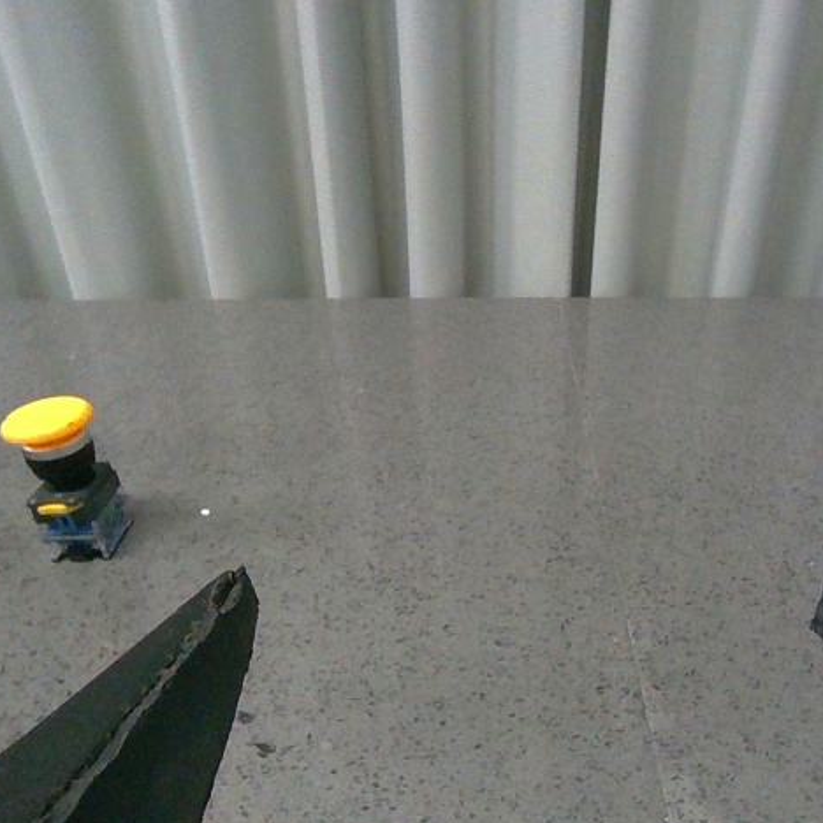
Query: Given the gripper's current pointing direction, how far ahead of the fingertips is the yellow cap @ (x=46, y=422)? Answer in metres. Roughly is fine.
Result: Approx. 0.20 metres.
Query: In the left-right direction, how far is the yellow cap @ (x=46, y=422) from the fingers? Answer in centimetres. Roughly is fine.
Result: Left 20 centimetres.
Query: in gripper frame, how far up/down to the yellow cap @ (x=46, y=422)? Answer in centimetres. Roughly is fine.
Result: Down 9 centimetres.
